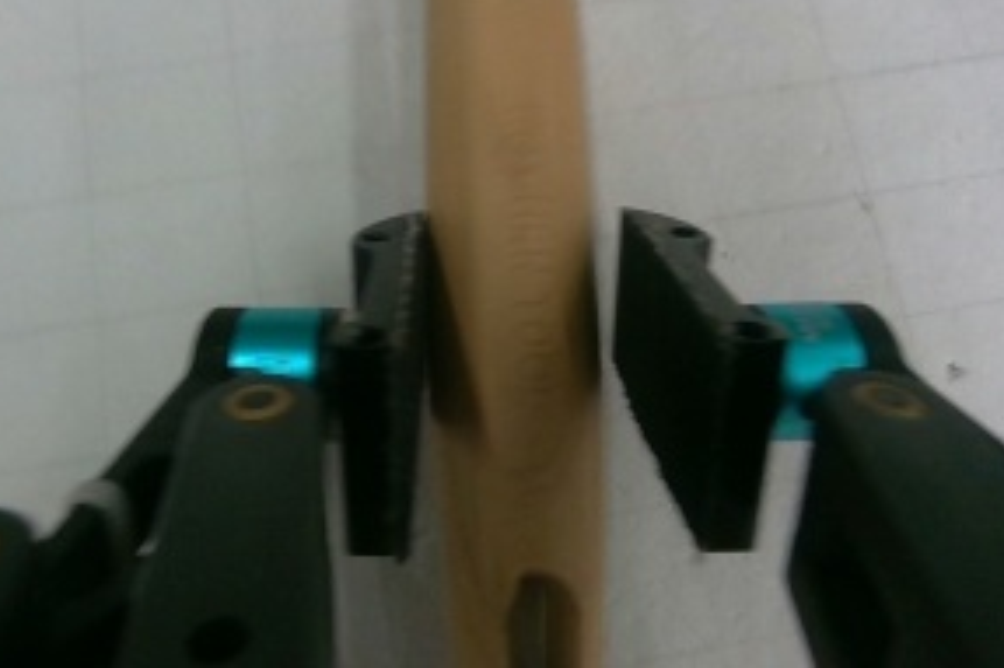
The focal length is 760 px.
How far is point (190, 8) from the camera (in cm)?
12.5
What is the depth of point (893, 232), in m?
0.116
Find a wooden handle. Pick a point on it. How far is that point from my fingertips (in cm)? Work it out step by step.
Where the fingertips would meet: pixel (503, 291), depth: about 11.2 cm
Wooden handle: pixel (508, 141), depth: about 9.0 cm
Ahead = object depth - fingertip depth = 9.0 - 11.2 = -2.2 cm
Right of the fingertips: about -0.1 cm
Down from the fingertips: about -1.9 cm
Straight-line distance = sqrt(ahead^2 + right^2 + down^2) = sqrt((-2.2)^2 + (-0.1)^2 + (-1.9)^2) = 2.9 cm
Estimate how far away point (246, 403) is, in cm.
6.6
